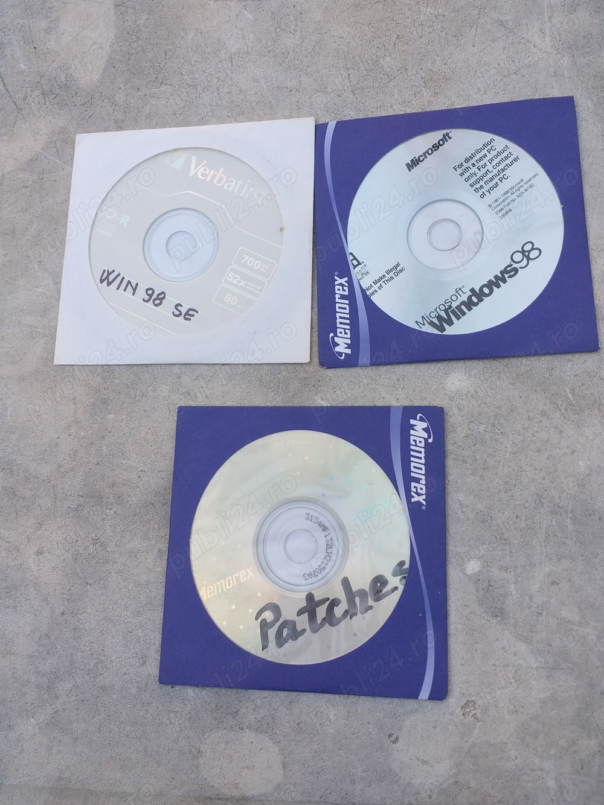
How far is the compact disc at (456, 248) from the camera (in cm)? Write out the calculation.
Edges: (316, 232), (587, 232)
Actual size ≈ 12.7 cm
Apparent size = 587 - 316 = 271 px
Focal length ≈ 610 px
Distance from the camera = focal length × actual size / apparent size = 610 × 12.7 / 271 = 28.6 cm
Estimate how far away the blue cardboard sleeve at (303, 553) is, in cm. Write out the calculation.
Edges: (303, 406), (303, 693)
Actual size ≈ 12.7 cm
Apparent size = 693 - 406 = 287 px
Distance from the camera = focal length × actual size / apparent size = 610 × 12.7 / 287 = 27.0 cm
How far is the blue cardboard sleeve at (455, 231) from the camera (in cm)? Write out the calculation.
Edges: (316, 231), (587, 231)
Actual size ≈ 12.7 cm
Apparent size = 587 - 316 = 271 px
Distance from the camera = focal length × actual size / apparent size = 610 × 12.7 / 271 = 28.6 cm
